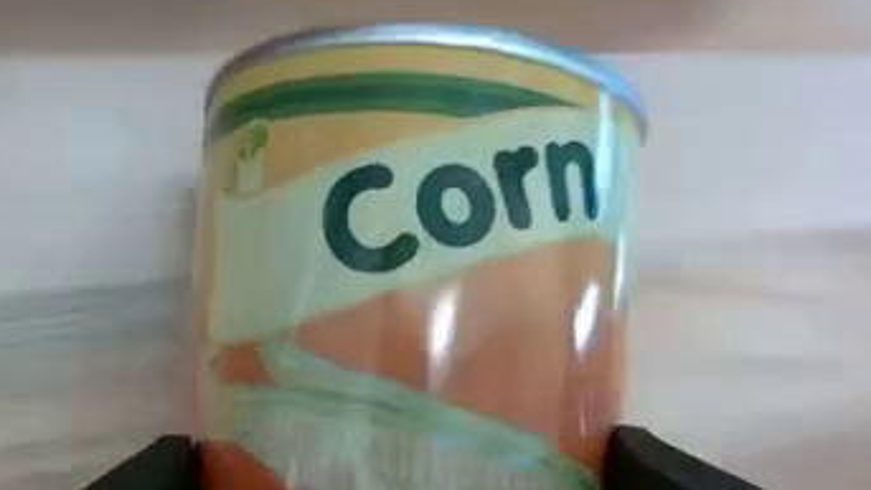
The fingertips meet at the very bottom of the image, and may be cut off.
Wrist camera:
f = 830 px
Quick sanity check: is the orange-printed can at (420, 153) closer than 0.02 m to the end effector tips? No.
